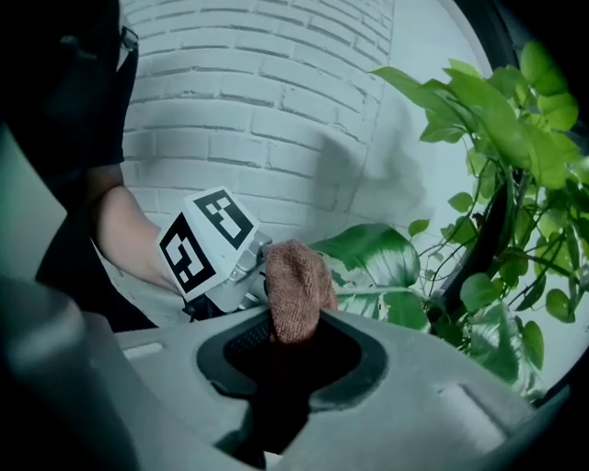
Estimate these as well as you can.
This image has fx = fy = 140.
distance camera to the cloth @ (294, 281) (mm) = 90
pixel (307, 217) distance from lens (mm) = 368
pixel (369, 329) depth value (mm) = 61
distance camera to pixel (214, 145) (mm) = 231
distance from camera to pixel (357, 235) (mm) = 207
